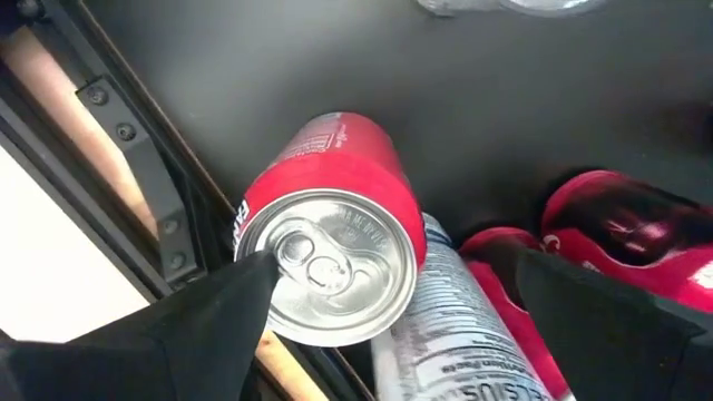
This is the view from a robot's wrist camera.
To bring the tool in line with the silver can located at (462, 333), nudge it right.
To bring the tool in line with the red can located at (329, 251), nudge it left.
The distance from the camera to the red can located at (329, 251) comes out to 10cm.
